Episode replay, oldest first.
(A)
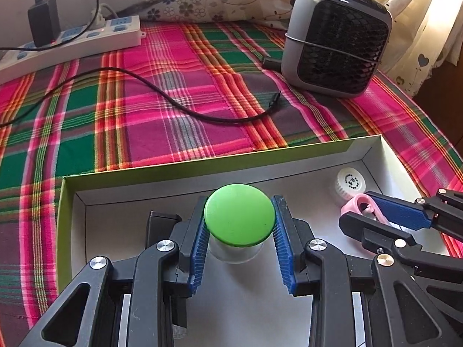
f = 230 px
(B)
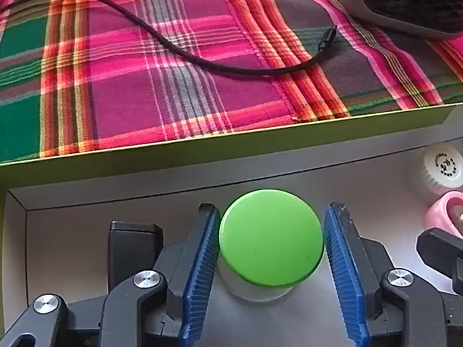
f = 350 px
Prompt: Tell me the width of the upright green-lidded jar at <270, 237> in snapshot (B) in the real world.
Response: approx. 1.3 inches

